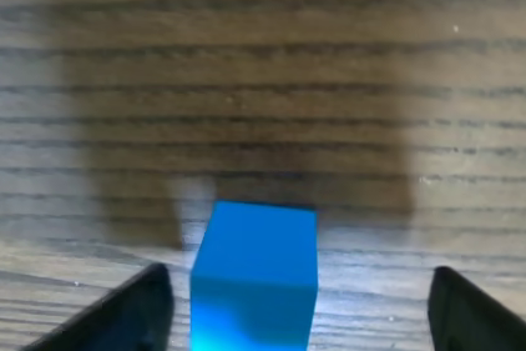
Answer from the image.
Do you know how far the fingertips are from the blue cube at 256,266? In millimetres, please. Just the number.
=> 19
